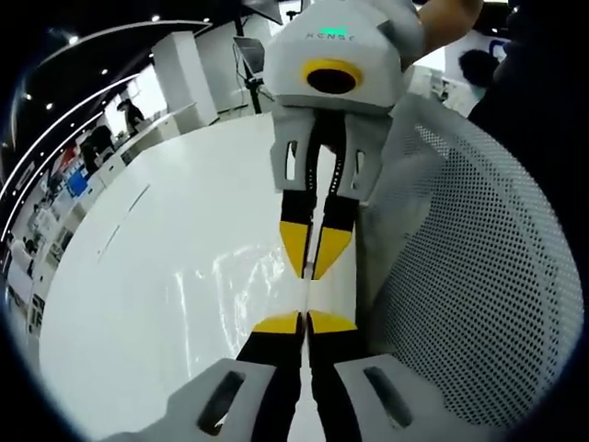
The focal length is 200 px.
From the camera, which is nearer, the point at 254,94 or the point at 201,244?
the point at 201,244

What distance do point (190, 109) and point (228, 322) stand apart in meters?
4.64

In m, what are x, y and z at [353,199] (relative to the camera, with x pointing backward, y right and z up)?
(-0.136, 0.039, 0.016)

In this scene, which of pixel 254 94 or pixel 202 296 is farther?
pixel 254 94

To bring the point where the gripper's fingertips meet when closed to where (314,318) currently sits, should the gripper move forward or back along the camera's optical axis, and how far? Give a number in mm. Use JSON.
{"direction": "back", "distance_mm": 25}

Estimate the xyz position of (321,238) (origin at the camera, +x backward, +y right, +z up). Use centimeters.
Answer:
(-14.6, 1.6, -1.3)

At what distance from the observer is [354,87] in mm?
72

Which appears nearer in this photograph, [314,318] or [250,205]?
[314,318]

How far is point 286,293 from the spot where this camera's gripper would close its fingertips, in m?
0.08

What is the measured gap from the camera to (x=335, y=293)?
19.3 cm

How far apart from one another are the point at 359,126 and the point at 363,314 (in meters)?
0.17

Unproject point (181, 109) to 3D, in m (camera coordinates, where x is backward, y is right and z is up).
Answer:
(-3.021, -2.480, 2.358)

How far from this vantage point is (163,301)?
20.8 cm

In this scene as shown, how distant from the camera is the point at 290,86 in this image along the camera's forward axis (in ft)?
0.28

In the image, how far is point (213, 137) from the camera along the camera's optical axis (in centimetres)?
62.3

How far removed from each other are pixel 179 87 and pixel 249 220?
4.87m

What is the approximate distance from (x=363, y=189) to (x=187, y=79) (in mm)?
4888

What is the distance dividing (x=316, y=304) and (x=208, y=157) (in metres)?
0.50

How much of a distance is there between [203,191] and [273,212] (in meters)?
0.19

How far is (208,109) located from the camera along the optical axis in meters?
3.75

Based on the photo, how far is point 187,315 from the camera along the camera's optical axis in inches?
7.61

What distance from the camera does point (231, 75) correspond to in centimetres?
354.4

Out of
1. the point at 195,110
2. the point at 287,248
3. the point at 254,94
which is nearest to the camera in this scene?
the point at 287,248

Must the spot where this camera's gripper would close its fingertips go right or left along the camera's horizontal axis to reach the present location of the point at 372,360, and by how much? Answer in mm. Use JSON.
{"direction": "right", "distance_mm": 29}

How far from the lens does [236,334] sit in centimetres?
17.4

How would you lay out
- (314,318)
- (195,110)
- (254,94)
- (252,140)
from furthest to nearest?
(195,110) → (254,94) → (252,140) → (314,318)

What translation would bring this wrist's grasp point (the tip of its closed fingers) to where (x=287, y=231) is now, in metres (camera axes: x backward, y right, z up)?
(-0.024, -0.007, 0.043)
